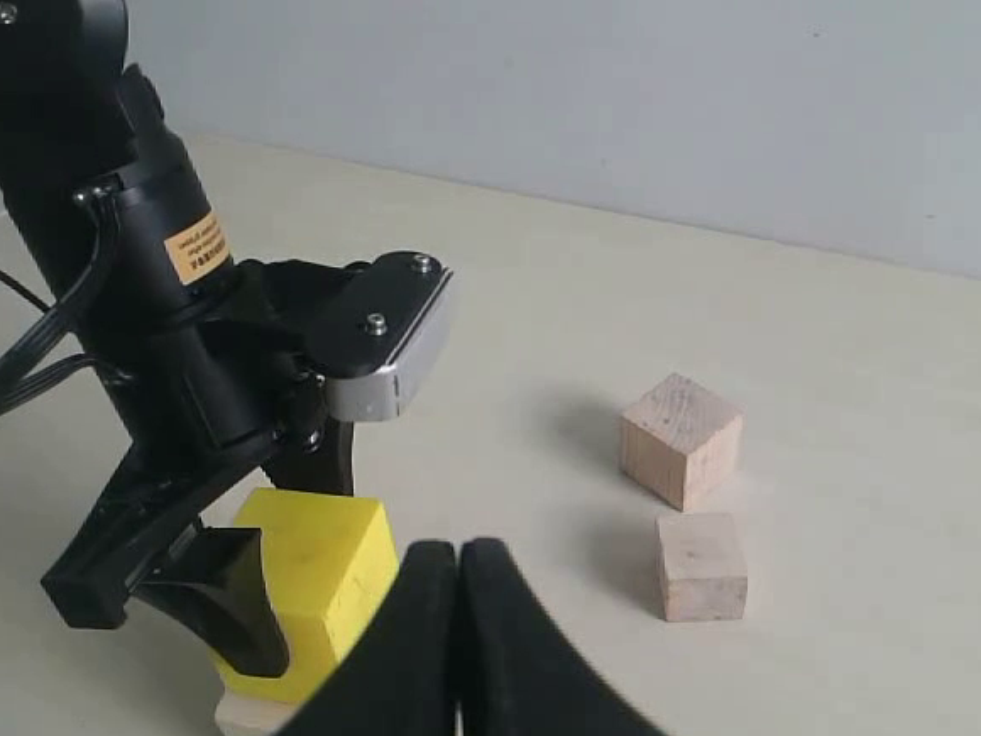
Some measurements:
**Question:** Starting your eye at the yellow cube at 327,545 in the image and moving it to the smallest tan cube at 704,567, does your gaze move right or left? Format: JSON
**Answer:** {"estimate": "right"}

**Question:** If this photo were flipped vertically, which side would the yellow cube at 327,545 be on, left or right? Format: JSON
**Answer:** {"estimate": "left"}

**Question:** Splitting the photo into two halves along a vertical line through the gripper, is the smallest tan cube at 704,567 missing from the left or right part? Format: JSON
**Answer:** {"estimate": "left"}

